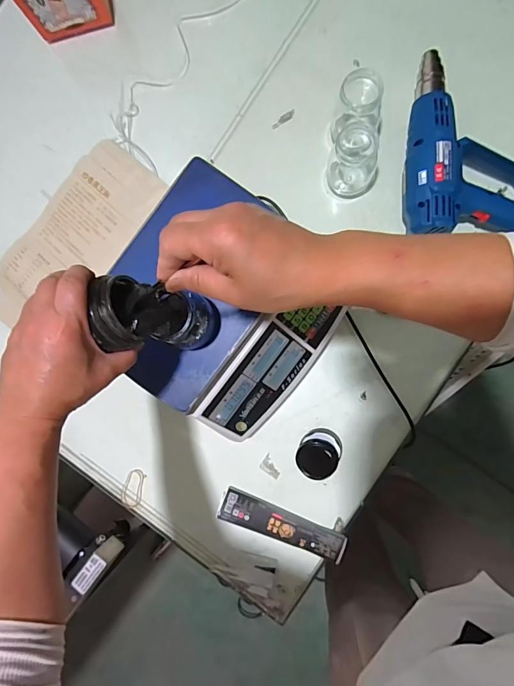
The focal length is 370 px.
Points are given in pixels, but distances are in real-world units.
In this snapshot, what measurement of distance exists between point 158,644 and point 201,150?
1384mm

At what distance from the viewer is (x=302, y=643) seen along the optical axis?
1135 millimetres

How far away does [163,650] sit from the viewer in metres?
1.156

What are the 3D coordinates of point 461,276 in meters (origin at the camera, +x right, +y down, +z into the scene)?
(0.109, -0.036, 0.198)

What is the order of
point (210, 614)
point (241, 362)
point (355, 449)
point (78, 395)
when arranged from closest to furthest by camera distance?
1. point (78, 395)
2. point (241, 362)
3. point (355, 449)
4. point (210, 614)

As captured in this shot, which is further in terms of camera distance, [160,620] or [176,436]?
[160,620]

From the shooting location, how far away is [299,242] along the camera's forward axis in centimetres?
22.1

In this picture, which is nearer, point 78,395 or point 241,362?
point 78,395

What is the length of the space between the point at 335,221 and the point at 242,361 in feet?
0.885

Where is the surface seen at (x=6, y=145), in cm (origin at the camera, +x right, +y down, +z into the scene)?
(-42.6, -33.5, 62.9)

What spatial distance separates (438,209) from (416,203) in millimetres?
29

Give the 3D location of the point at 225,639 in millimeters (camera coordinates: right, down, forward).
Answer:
(-96, 921, 1154)

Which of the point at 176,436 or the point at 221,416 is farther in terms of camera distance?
the point at 176,436

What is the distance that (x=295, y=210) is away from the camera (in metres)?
0.573

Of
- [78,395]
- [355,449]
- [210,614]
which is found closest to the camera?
[78,395]

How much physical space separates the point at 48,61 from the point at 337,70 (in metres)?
0.488

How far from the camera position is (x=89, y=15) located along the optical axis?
594 millimetres

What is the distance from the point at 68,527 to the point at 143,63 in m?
0.723

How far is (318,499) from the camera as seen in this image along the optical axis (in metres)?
0.547

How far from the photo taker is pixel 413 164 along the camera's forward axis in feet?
1.630

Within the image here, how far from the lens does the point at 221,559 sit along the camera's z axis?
55.4 cm

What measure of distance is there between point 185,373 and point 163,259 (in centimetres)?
23.4

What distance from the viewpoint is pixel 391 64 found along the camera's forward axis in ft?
1.849
